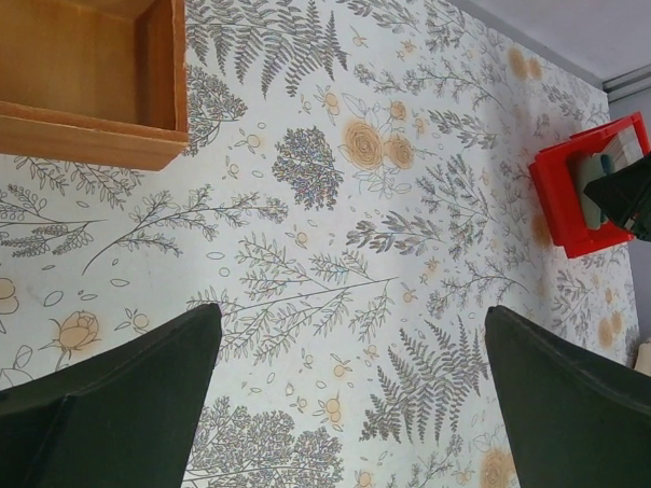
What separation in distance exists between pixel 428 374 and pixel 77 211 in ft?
0.91

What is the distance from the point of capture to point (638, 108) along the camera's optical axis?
2.297 feet

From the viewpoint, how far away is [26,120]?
0.657 ft

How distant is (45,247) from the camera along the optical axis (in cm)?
23.8

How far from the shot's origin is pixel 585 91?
25.40 inches

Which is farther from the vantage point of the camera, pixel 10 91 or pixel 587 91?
pixel 587 91

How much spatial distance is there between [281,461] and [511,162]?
38.6 centimetres

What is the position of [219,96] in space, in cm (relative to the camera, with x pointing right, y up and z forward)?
(-6.8, 9.5, 30.6)

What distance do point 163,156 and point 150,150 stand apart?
1.1 centimetres

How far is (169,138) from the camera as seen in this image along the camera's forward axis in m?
0.23

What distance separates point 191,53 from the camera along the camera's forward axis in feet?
0.98

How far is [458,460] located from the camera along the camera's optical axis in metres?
0.38

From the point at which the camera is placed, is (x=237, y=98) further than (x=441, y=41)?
No

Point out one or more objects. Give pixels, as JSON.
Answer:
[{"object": "brown wooden compartment tray", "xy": [40, 109]}]

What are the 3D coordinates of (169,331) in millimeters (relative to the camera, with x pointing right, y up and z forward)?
(-39, -22, 118)

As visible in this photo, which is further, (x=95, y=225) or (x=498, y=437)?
(x=498, y=437)

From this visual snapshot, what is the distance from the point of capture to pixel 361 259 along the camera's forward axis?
0.35m
